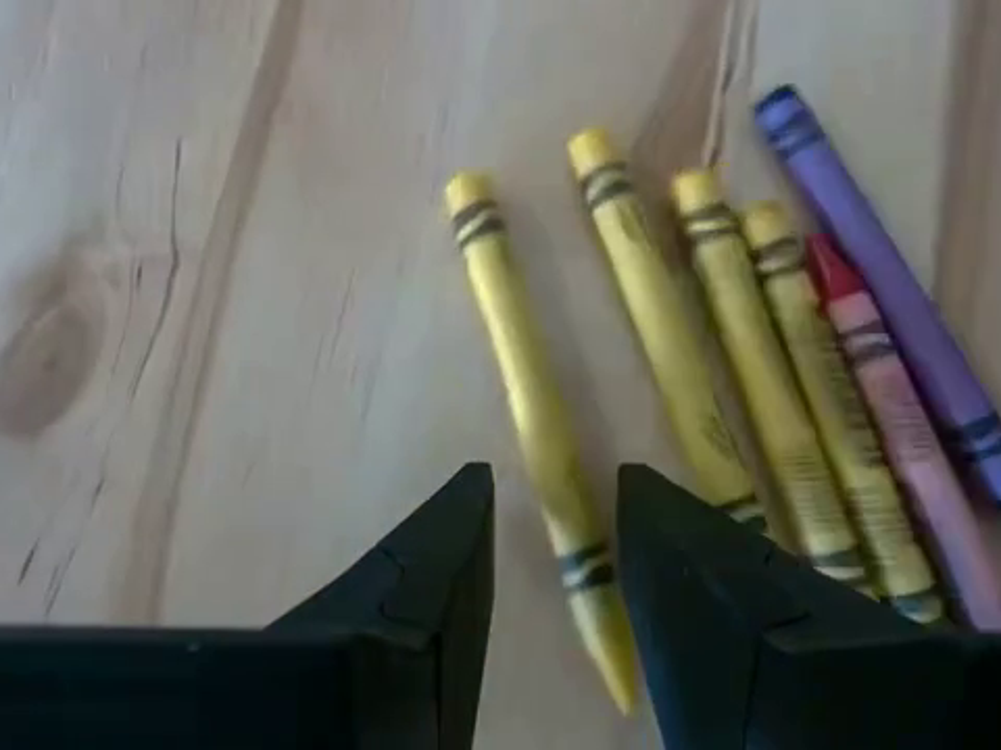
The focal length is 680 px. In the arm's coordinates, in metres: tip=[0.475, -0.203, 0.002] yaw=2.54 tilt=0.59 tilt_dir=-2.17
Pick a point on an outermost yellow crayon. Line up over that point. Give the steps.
Outermost yellow crayon: pixel (536, 426)
Going straight down, the gripper lands at: (562, 498)
Offset right in the picture ≈ -0.004 m
Offset up in the picture ≈ 0.012 m
Picture right, in the arm's axes = (cos(yaw), sin(yaw)) = (cos(2.54), sin(2.54)) = (-0.824, 0.566)
Picture up, in the arm's axes = (-sin(yaw), cos(yaw)) = (-0.566, -0.824)
Move = offset right × picture right + offset up × picture up = -0.004 × (-0.824, 0.566) + 0.012 × (-0.566, -0.824) = (-0.003, -0.012) m
Target = tip + move = (0.475, -0.203) + (-0.003, -0.012) = (0.472, -0.215) m
Length of the move = √((-0.003)² + (-0.012)²) = 0.012 m
Lined up to begin with (within 0.02 m)? 0.012 < 0.02, so yes
